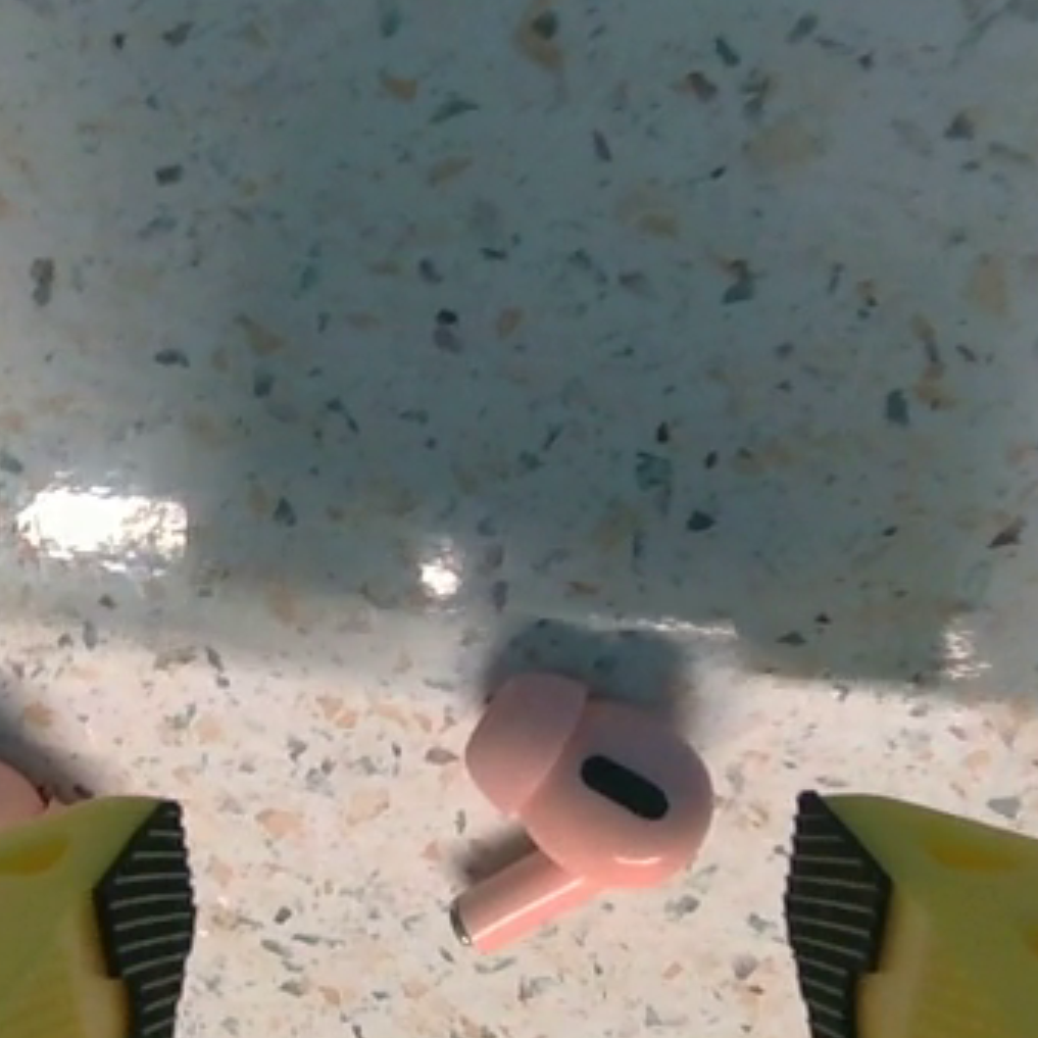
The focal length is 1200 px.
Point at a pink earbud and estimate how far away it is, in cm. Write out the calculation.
Location: (598, 779)
Edges: (500, 811), (705, 830)
Size in pixels = sqrt((705 - 500)^2 + (830 - 811)^2) = 206 px
Real size: about 1.8 cm
Distance = focal length * real size / size in pixels = 1200 * 1.8 / 206 = 10.5 cm
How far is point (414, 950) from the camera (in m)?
0.123
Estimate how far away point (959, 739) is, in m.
0.109
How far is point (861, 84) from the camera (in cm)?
9.1
